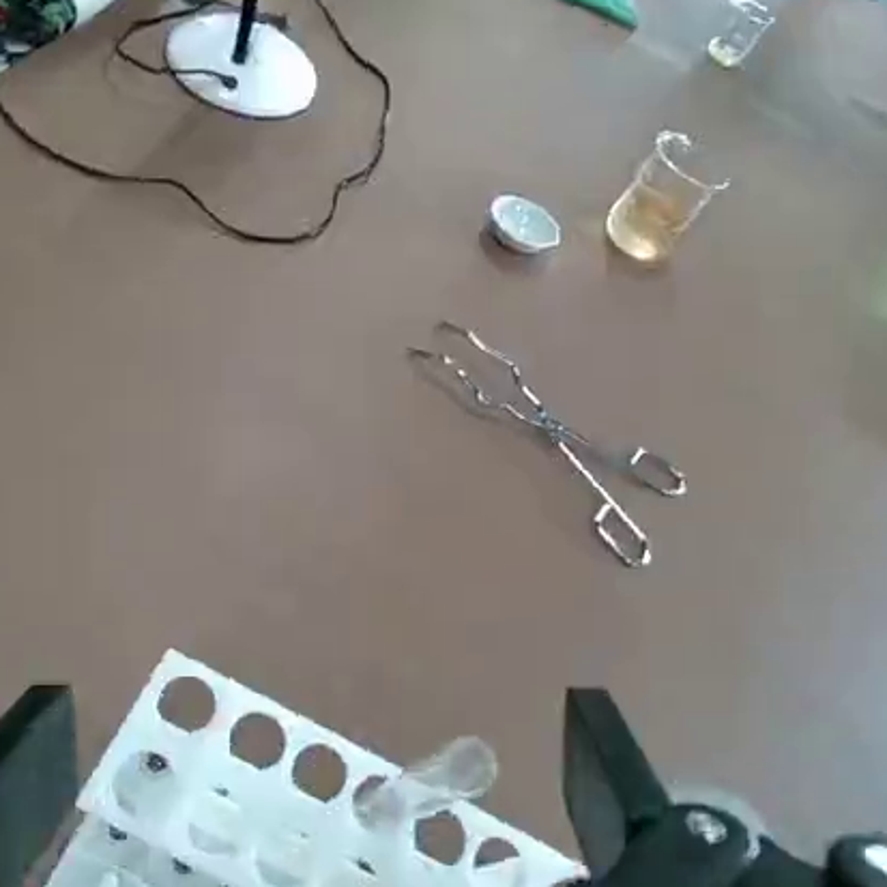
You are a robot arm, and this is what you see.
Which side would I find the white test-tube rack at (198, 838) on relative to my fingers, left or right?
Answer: left
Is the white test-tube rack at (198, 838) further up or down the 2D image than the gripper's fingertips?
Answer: down
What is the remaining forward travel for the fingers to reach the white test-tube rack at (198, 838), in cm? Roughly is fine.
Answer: 14
